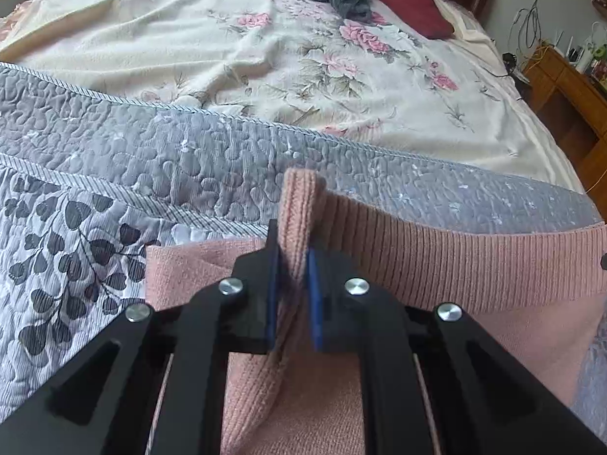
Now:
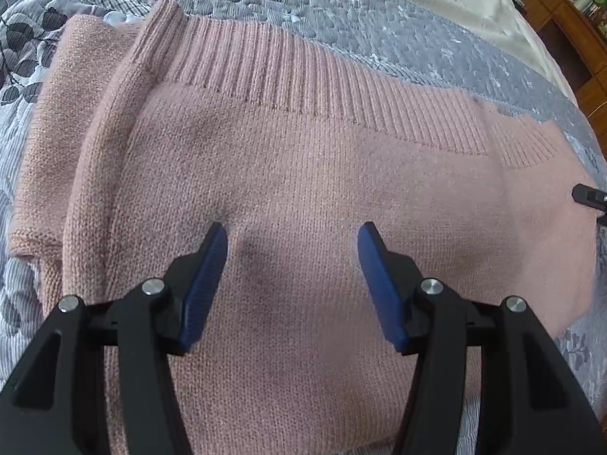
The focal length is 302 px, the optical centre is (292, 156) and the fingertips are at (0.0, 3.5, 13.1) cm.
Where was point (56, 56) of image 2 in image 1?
[148, 284]
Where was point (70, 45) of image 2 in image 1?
[159, 281]
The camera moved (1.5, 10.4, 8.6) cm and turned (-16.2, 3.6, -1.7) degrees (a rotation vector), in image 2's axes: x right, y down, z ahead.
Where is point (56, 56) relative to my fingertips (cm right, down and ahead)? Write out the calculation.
Match in image 1: (148, 284)
Lens distortion: too large to triangulate
Depth: about 13.6 cm
Right of the camera: about -14.7 cm
Down from the camera: about -6.2 cm
Offset = (right, down, depth) - fingertips = (-14.7, -6.2, 13.6) - (0.0, 3.5, 13.1) = (-14.7, -9.7, 0.5) cm
Between the fingers? no
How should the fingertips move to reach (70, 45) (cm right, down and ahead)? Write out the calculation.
Match in image 1: (159, 281)
Lens distortion: too large to triangulate
Depth: about 14.0 cm
Right of the camera: about -13.9 cm
Down from the camera: about -6.9 cm
Offset = (right, down, depth) - fingertips = (-13.9, -6.9, 14.0) - (0.0, 3.5, 13.1) = (-13.9, -10.4, 0.9) cm
Between the fingers? no
